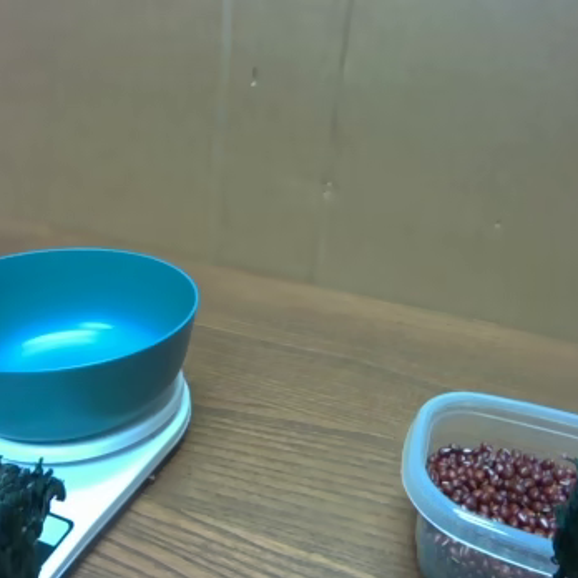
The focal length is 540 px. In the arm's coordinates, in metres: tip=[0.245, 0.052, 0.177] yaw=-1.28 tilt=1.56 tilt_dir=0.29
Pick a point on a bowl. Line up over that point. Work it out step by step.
Bowl: at (48, 339)
Where the gripper would land: below the picture
Gap right in the picture: about -0.175 m
Gap up in the picture: about 0.270 m
Picture right, in the arm's axes = (cos(yaw), sin(yaw)) = (cos(-1.28), sin(-1.28)) = (0.287, -0.958)
Picture up, in the arm's axes = (-sin(yaw), cos(yaw)) = (0.958, 0.287)
Move = gap right * picture right + gap up * picture up = -0.175 * (0.287, -0.958) + 0.270 * (0.958, 0.287) = (0.208, 0.245) m
New position = tip + move = (0.245, 0.052) + (0.208, 0.245) = (0.453, 0.297) m
Distance to move = sqrt(0.208^2 + 0.245^2) = 0.321 m
Already lined up (within 0.02 m)? 0.321 >= 0.02, so no
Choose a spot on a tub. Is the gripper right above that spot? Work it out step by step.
Tub: at (547, 482)
Where the gripper would land: below the picture
Gap right in the picture: about 0.153 m
Gap up in the picture: about 0.161 m
Picture right, in the arm's axes = (cos(yaw), sin(yaw)) = (cos(-1.28), sin(-1.28)) = (0.287, -0.958)
Picture up, in the arm's axes = (-sin(yaw), cos(yaw)) = (0.958, 0.287)
Move = gap right * picture right + gap up * picture up = 0.153 * (0.287, -0.958) + 0.161 * (0.958, 0.287) = (0.198, -0.100) m
New position = tip + move = (0.245, 0.052) + (0.198, -0.100) = (0.443, -0.048) m
Distance to move = sqrt(0.198^2 + (-0.100)^2) = 0.222 m
Lined up (within 0.02 m)? 0.222 >= 0.02, so no
